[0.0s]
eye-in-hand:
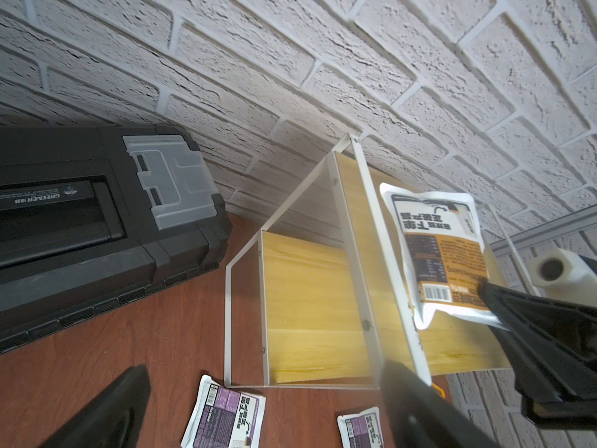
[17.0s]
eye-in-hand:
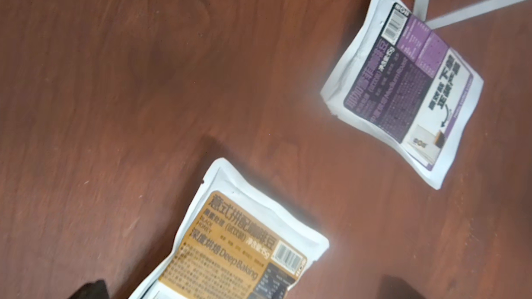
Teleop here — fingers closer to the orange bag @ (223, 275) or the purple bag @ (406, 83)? the orange bag
